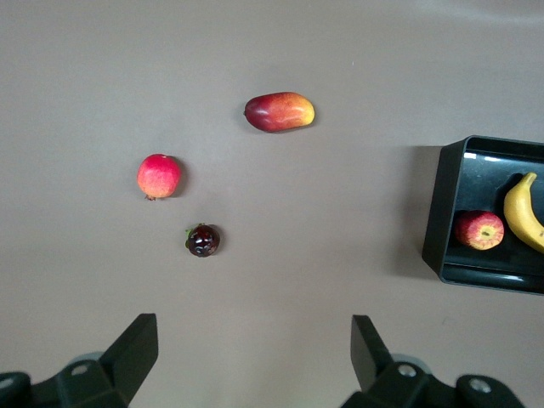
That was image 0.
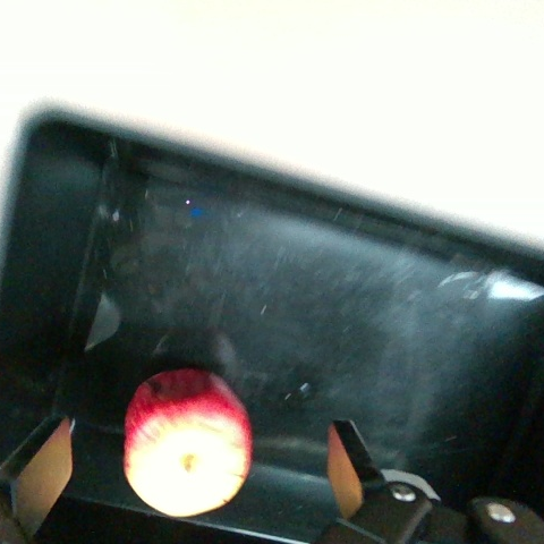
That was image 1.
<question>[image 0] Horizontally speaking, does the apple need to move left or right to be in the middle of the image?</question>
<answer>Left.</answer>
